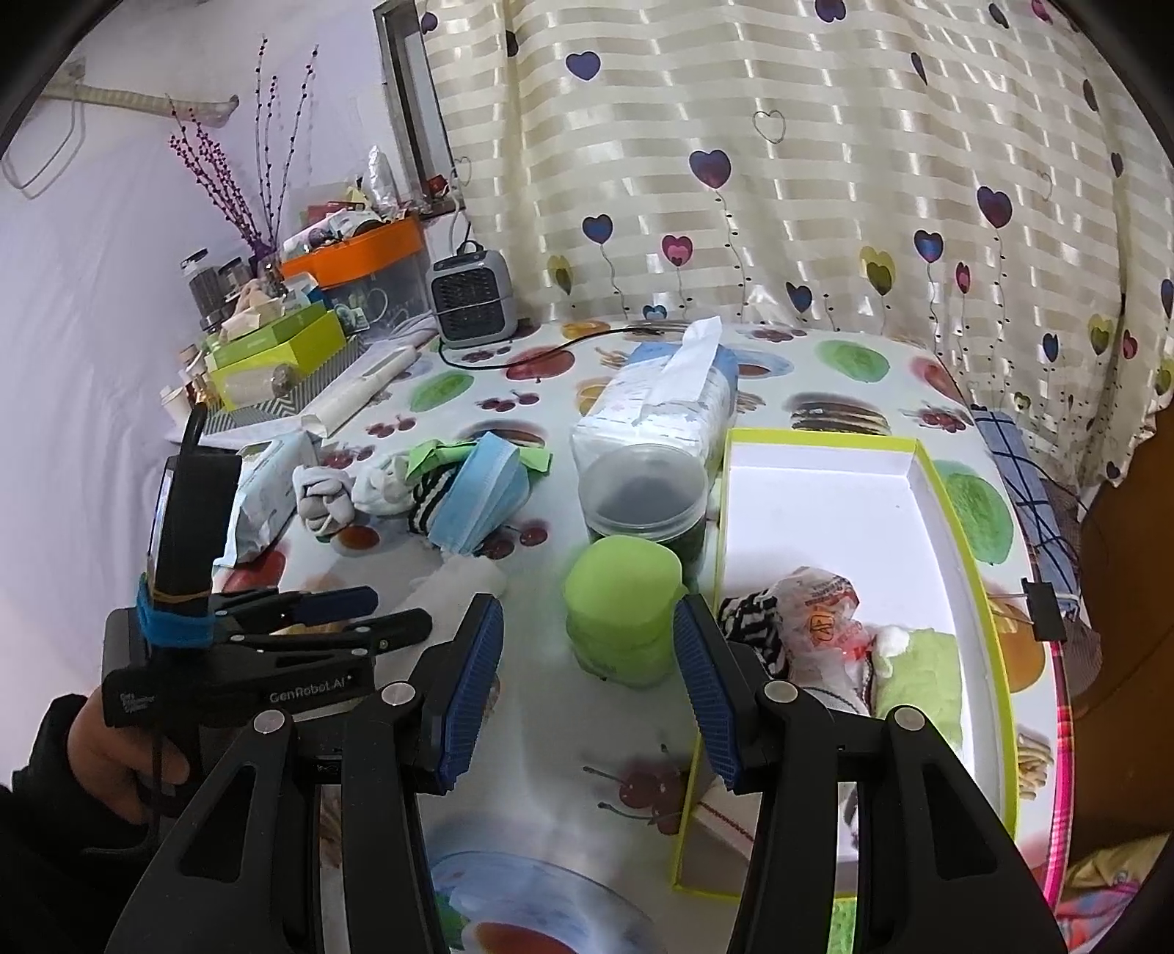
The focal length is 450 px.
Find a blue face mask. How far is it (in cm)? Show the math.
Pixel: (491, 485)
Opposite edges: (453, 552), (514, 445)
Size in pixels = √((514 − 453)² + (552 − 445)²) = 123 px
True size ≈ 8.2 cm
Depth = focal length × true size / size in pixels = 450 × 8.2 / 123 = 30.0 cm
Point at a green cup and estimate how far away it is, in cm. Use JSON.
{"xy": [621, 591], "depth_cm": 18.6}
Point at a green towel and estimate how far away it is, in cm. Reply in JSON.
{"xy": [923, 677], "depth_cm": 14.0}
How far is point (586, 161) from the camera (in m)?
0.54
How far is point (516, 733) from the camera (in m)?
0.20
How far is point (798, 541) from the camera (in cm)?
25.8
